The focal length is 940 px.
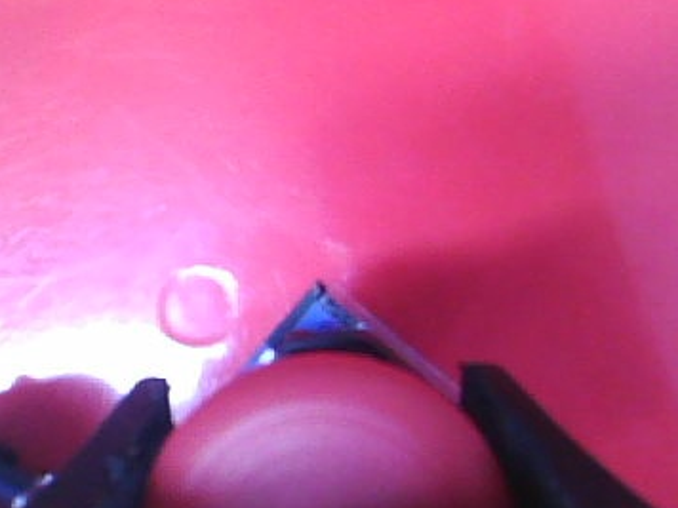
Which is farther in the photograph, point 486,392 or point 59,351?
point 59,351

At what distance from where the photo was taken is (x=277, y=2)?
0.184 m

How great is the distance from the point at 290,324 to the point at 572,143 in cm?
6.8

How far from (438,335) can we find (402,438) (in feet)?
0.307

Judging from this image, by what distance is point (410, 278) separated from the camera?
0.598ft

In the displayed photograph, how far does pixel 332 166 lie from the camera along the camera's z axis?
183 mm

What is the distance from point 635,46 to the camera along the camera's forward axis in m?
0.184

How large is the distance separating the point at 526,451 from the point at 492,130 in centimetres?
10.1

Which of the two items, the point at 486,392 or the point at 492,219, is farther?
the point at 492,219

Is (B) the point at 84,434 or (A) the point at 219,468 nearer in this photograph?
(A) the point at 219,468

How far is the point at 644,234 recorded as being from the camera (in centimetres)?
18.3

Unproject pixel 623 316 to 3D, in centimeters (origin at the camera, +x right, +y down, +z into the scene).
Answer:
(5.4, 1.2, 18.3)

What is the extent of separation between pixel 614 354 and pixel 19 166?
12.0 centimetres

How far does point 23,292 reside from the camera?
7.12 inches

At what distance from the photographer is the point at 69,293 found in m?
0.181

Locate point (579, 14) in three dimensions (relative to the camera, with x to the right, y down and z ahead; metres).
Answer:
(0.048, -0.047, 0.184)

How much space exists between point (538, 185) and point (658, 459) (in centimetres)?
5.6

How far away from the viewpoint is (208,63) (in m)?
0.183

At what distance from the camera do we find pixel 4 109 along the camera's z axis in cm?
18.2

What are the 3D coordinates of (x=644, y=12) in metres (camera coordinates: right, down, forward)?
(0.060, -0.048, 0.185)
